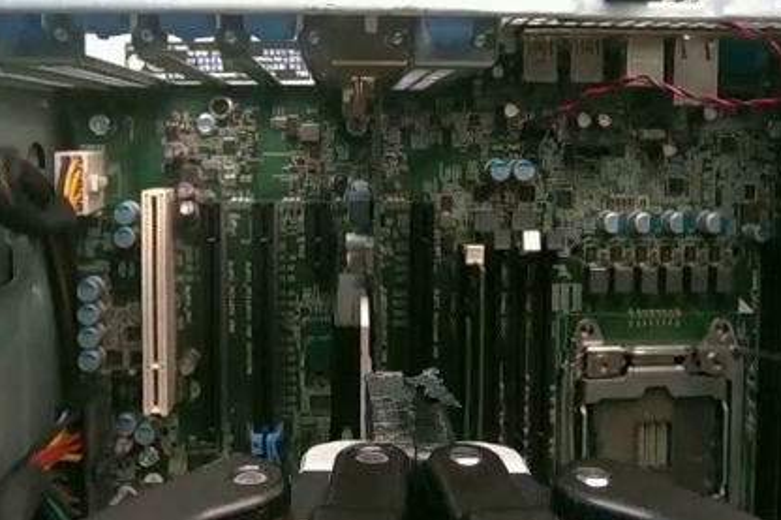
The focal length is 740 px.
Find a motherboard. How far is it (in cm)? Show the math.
Position in the image: (532, 235)
Edges: (80, 261), (759, 267)
Size in pixels = sqrt((759 - 80)**2 + (267 - 261)**2) = 679 px
Real size ~ 27.3 cm
Depth = focal length * real size / size in pixels = 740 * 27.3 / 679 = 29.8 cm
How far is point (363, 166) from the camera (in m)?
0.293
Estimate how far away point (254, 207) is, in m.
0.290
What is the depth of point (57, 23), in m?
0.178
